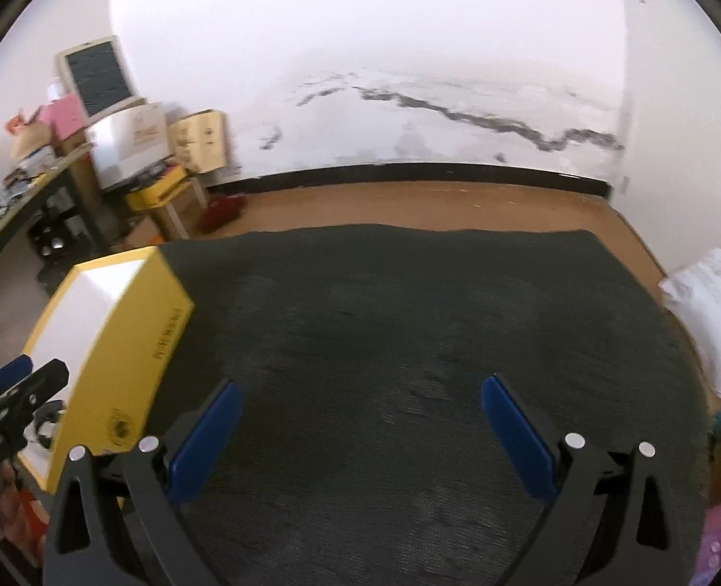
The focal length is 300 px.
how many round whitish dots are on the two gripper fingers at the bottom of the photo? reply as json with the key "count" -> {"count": 4}
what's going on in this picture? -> a gripper is held over an empty dark covering in a room with a damaged white wall, with boxes and clutter piled on the left.
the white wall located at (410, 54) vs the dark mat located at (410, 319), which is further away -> the white wall
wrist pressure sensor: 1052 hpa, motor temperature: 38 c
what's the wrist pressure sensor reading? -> the wrist pressure sensor reads 1052 hpa.
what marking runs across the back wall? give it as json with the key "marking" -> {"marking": "a jagged dark crack with peeling paint around it"}
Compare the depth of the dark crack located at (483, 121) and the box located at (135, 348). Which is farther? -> the dark crack
